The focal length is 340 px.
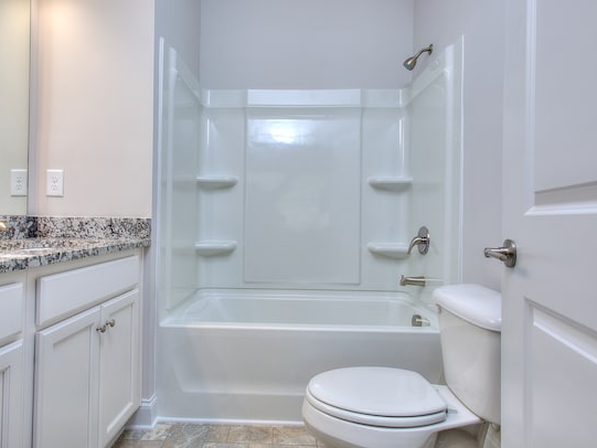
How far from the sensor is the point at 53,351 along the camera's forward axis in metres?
0.90

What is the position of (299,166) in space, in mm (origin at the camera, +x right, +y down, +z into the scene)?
(3, -392, 2291)

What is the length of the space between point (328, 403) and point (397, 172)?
1.65 m

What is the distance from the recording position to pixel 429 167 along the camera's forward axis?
1.90m

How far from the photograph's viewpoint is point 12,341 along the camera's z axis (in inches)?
30.5

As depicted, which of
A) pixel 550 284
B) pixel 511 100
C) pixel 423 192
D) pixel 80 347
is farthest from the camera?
pixel 423 192

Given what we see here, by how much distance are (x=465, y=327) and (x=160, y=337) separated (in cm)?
126

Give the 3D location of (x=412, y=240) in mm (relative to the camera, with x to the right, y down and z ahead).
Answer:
(699, 99, 2138)

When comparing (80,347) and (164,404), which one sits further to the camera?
(164,404)

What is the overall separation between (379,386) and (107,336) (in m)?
0.96

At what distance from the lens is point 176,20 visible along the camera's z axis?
5.66 feet

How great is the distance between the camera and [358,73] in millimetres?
2313

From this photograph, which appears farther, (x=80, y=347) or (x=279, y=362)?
(x=279, y=362)

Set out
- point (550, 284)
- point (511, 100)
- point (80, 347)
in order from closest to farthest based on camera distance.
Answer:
point (550, 284), point (511, 100), point (80, 347)

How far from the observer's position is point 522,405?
0.71 metres

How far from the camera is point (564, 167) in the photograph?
60 centimetres

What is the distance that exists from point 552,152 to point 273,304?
183 centimetres

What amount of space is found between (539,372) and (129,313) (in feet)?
4.40

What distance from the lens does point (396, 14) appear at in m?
2.29

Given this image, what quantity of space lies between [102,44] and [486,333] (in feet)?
6.06

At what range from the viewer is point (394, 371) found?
4.16ft

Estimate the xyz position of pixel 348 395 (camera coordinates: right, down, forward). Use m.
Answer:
(0.15, 0.53, 1.05)

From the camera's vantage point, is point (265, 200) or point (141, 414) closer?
point (141, 414)
